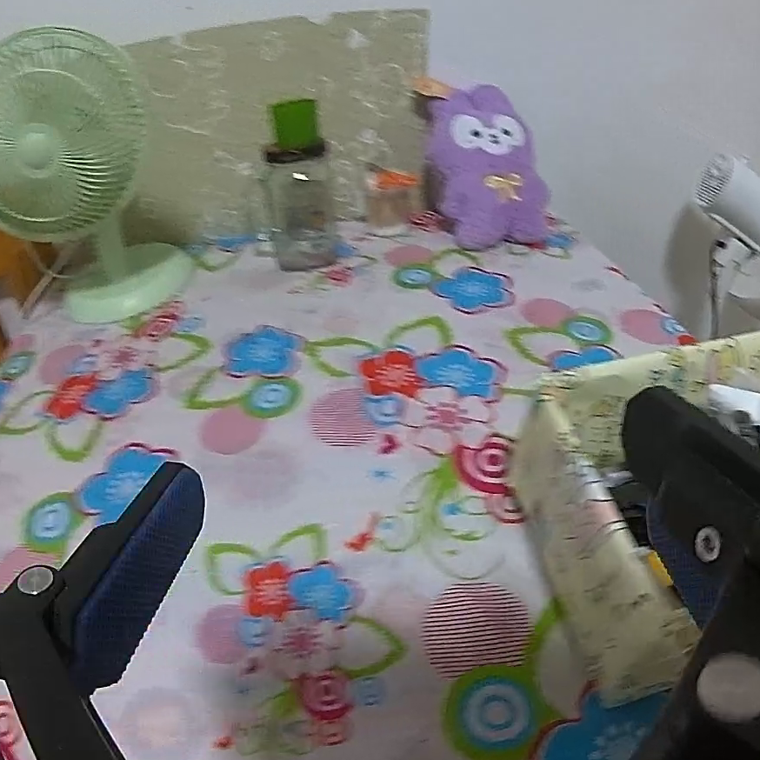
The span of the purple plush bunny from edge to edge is 11.6 centimetres.
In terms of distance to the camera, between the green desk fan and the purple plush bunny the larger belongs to the purple plush bunny.
